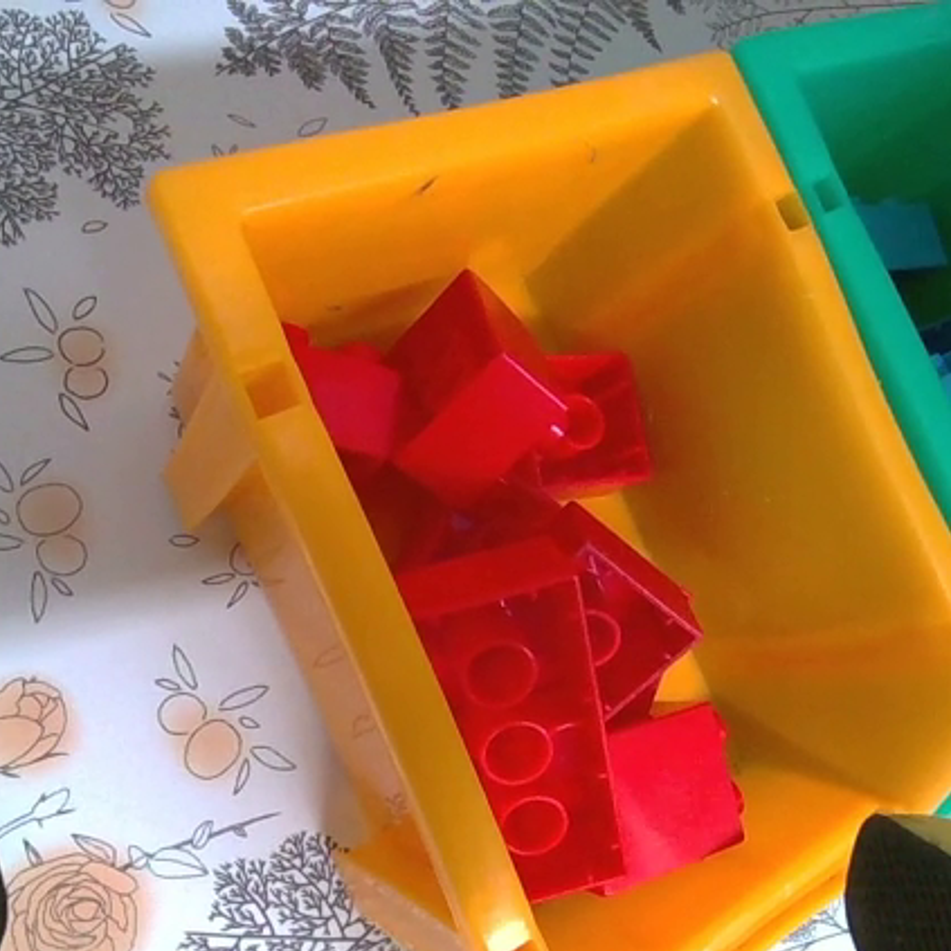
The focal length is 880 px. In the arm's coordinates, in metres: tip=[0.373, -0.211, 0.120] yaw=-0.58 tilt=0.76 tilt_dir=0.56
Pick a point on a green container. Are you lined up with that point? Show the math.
Green container: at (916, 102)
Where the gripper would land if it went straight down: (240, 802)
Gap right in the picture ~ 0.146 m
Gap up in the picture ~ 0.162 m
Picture right, in the arm's axes = (cos(yaw), sin(yaw)) = (cos(-0.58), sin(-0.58)) = (0.836, -0.548)
Picture up, in the arm's axes = (-sin(yaw), cos(yaw)) = (0.548, 0.836)
Move = gap right * picture right + gap up * picture up = 0.146 * (0.836, -0.548) + 0.162 * (0.548, 0.836) = (0.211, 0.055) m
Goal = tip + move = (0.373, -0.211) + (0.211, 0.055) = (0.584, -0.156) m
Length of the move = sqrt(0.211**2 + 0.055**2) = 0.218 m
Lined up (within 0.02 m)? 0.218 >= 0.02, so no
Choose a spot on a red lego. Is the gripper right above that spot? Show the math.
Red lego: at (495, 612)
Where the gripper would land if it went straight down: (240, 802)
Gap right in the picture ~ 0.029 m
Gap up in the picture ~ 0.033 m
Picture right, in the arm's axes = (cos(yaw), sin(yaw)) = (cos(-0.58), sin(-0.58)) = (0.836, -0.548)
Picture up, in the arm's axes = (-sin(yaw), cos(yaw)) = (0.548, 0.836)
Move = gap right * picture right + gap up * picture up = 0.029 * (0.836, -0.548) + 0.033 * (0.548, 0.836) = (0.042, 0.012) m
Goal = tip + move = (0.373, -0.211) + (0.042, 0.012) = (0.415, -0.199) m
Length of the move = sqrt(0.042**2 + 0.012**2) = 0.044 m
Lined up (within 0.02 m)? 0.044 >= 0.02, so no
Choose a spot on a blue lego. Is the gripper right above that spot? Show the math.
Blue lego: at (900, 225)
Where the gripper would land if it went straight down: (240, 802)
Gap right in the picture ~ 0.167 m
Gap up in the picture ~ 0.148 m
Picture right, in the arm's axes = (cos(yaw), sin(yaw)) = (cos(-0.58), sin(-0.58)) = (0.836, -0.548)
Picture up, in the arm's axes = (-sin(yaw), cos(yaw)) = (0.548, 0.836)
Move = gap right * picture right + gap up * picture up = 0.167 * (0.836, -0.548) + 0.148 * (0.548, 0.836) = (0.221, 0.032) m
Goal = tip + move = (0.373, -0.211) + (0.221, 0.032) = (0.594, -0.179) m
Length of the move = sqrt(0.221**2 + 0.032**2) = 0.223 m
Lined up (within 0.02 m)? 0.223 >= 0.02, so no
